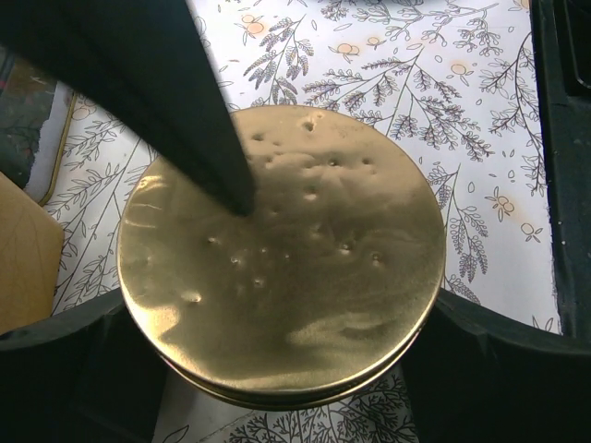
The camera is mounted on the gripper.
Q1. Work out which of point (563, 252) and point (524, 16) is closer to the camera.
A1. point (563, 252)

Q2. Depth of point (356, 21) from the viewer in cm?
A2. 23.7 cm

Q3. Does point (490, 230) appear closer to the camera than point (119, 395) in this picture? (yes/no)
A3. no

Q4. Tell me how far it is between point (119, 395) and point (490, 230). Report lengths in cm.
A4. 16.0 cm

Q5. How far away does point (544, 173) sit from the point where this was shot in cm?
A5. 18.1 cm

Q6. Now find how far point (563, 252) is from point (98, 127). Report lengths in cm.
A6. 23.7 cm

